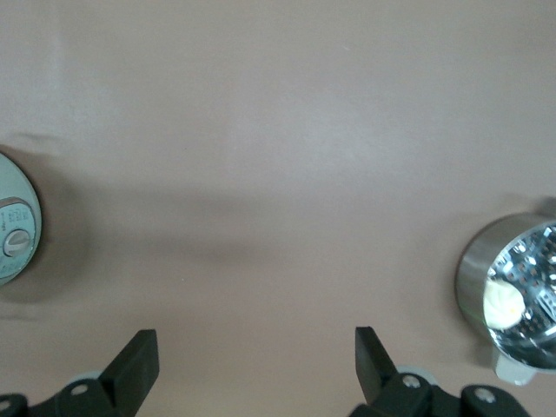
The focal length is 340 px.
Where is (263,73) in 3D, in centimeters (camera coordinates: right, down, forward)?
(-2.6, -21.6, 53.1)

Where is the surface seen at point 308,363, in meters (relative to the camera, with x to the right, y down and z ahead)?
(0.051, 0.274, 0.597)

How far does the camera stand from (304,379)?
601 mm

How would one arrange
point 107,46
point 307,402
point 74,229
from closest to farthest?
1. point 107,46
2. point 74,229
3. point 307,402

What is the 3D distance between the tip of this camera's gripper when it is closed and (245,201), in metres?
0.405

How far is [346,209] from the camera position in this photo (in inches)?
22.04

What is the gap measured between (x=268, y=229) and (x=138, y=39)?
366 millimetres

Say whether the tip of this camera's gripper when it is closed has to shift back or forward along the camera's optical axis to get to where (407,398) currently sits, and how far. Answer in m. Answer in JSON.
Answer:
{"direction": "back", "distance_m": 0.067}

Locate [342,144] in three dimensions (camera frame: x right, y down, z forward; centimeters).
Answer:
(10.1, -10.6, 54.5)

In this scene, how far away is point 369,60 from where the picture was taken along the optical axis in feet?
1.732

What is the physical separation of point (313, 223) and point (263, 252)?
9.7 cm

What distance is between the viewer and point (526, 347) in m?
0.568

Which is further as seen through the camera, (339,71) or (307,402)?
(307,402)

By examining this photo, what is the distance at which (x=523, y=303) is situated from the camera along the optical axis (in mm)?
546

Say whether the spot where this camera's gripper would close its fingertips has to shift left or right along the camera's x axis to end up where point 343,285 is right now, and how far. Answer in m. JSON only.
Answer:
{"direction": "right", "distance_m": 0.120}

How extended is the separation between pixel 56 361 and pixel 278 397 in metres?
0.404

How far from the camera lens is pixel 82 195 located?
0.558 m

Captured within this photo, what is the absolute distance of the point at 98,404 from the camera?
96mm

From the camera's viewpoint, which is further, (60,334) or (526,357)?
(60,334)

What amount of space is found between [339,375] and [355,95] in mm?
484

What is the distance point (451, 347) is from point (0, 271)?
0.737 meters

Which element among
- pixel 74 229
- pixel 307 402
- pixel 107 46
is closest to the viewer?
pixel 107 46

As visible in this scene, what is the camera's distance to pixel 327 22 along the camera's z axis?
1.708 feet

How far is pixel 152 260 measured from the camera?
573mm

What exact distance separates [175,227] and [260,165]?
0.577ft

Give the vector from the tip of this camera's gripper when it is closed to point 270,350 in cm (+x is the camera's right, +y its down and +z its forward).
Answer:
(-0.6, 19.0, 43.0)
